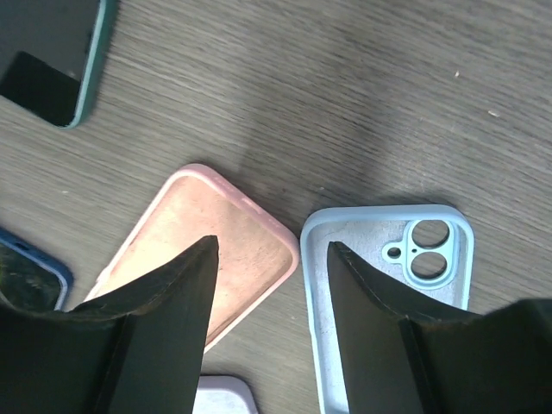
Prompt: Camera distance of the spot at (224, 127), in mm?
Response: Around 153 mm.

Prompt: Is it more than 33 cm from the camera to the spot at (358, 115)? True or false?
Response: false

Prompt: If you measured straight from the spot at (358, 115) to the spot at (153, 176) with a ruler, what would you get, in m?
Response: approx 0.104 m

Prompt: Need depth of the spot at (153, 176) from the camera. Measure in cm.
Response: Somewhere near 17.0 cm.

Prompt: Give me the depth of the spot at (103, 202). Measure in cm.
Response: The camera is 18.3 cm from the spot at (103, 202).

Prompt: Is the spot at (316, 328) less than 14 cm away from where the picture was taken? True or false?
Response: false

